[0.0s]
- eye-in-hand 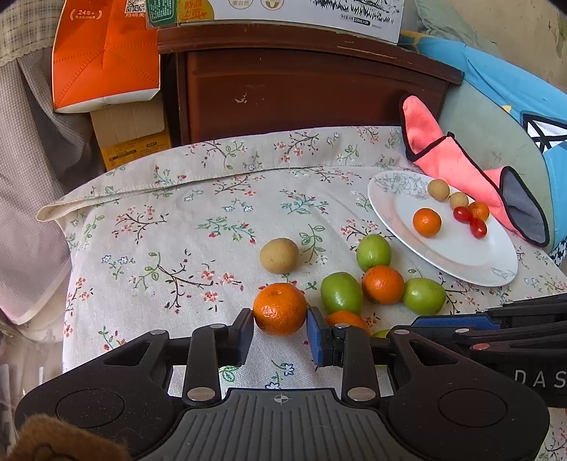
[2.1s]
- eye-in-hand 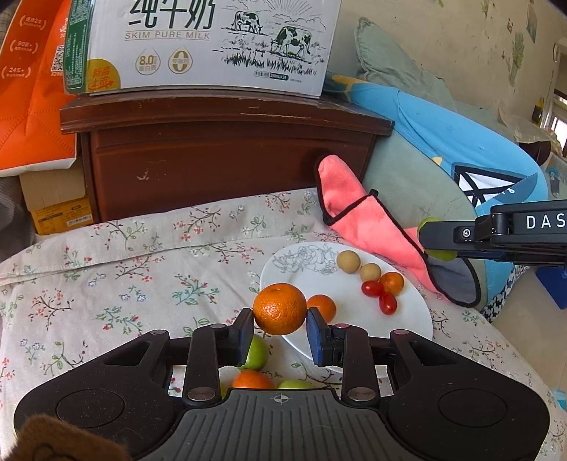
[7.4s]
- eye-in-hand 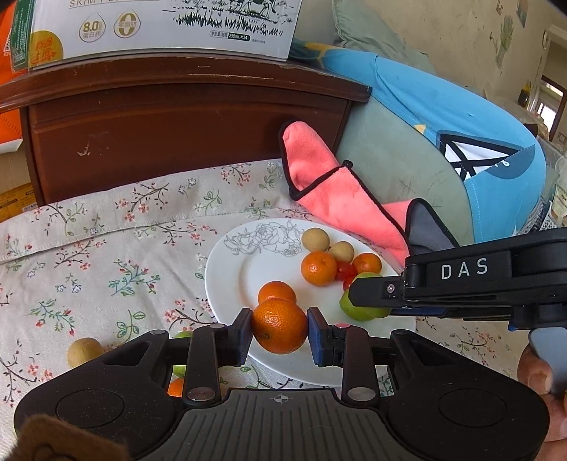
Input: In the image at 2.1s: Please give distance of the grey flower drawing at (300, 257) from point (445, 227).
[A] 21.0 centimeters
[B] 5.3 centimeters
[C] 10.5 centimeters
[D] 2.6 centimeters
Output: [A]
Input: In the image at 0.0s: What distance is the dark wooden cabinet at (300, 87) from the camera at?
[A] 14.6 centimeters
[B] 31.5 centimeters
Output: [B]
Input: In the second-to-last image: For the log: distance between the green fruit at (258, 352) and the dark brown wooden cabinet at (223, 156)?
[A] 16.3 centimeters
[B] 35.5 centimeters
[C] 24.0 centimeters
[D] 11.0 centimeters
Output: [C]
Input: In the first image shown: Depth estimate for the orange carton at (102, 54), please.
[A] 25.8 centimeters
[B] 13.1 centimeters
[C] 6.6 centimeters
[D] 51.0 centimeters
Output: [A]
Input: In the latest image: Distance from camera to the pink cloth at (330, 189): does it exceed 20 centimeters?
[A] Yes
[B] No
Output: [A]
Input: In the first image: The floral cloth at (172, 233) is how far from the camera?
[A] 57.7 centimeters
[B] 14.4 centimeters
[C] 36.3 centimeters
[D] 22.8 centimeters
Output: [D]
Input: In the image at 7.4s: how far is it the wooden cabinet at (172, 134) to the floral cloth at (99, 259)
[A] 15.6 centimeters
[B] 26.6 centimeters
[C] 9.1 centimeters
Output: [A]
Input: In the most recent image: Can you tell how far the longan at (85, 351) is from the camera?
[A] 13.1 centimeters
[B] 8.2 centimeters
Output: [A]
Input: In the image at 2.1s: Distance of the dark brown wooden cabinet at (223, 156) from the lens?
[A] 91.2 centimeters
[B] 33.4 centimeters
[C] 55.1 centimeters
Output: [B]
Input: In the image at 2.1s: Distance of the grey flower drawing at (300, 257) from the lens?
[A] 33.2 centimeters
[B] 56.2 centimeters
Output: [A]
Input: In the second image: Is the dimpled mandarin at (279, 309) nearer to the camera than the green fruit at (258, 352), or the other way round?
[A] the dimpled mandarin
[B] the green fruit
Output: [A]
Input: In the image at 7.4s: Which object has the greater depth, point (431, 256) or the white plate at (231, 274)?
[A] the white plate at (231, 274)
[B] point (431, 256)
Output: [A]
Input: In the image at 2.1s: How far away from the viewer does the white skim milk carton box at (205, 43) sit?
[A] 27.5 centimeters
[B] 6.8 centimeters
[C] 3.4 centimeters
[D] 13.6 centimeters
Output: [A]
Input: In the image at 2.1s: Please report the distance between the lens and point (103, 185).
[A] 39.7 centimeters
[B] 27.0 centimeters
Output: [B]
